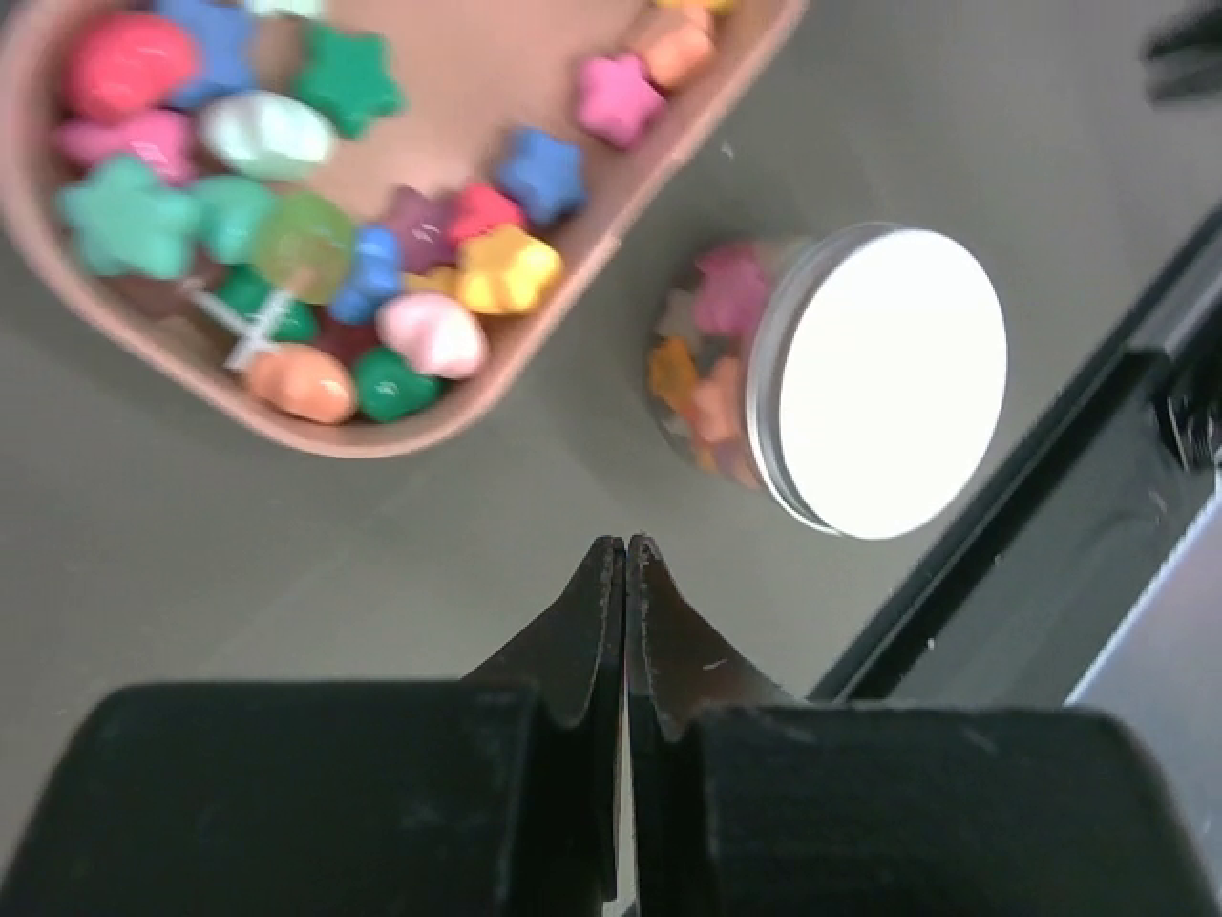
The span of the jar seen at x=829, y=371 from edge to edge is 10 cm.
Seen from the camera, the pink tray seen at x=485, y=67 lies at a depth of 19 cm.
